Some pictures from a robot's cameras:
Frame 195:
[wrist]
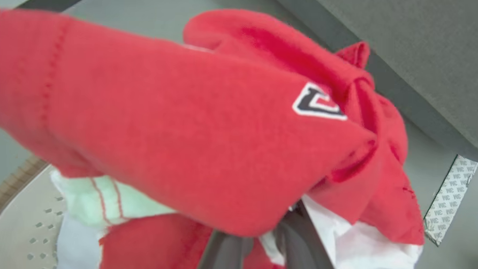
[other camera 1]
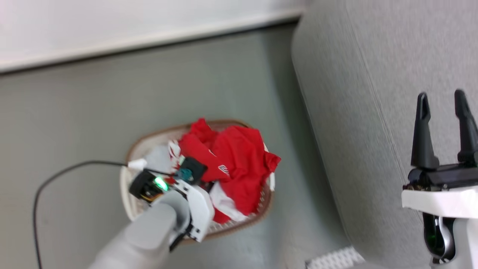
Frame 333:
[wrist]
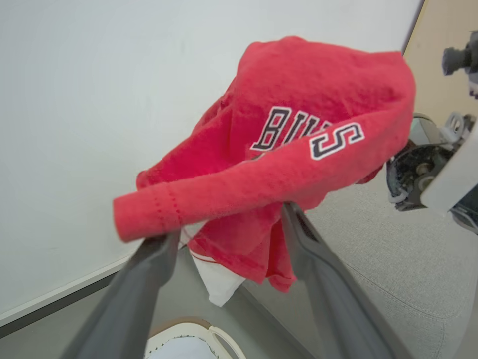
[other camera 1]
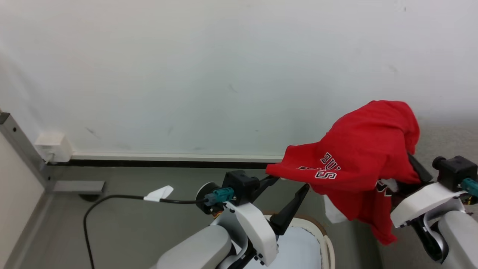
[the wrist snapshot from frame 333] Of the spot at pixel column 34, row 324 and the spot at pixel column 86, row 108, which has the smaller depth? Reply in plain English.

From the camera's viewpoint, the closer of the spot at pixel column 34, row 324 and the spot at pixel column 86, row 108 is the spot at pixel column 86, row 108.

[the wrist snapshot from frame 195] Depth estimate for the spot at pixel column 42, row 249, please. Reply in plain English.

The camera sees the spot at pixel column 42, row 249 at a depth of 8.9in.

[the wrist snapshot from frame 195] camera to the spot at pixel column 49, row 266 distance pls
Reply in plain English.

Looking through the camera, the spot at pixel column 49, row 266 is about 9.0in away.

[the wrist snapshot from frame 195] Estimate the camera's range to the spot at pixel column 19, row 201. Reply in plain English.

Seen from the camera, the spot at pixel column 19, row 201 lies at a depth of 7.9in.

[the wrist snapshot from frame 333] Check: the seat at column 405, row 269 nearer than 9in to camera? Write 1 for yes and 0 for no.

0

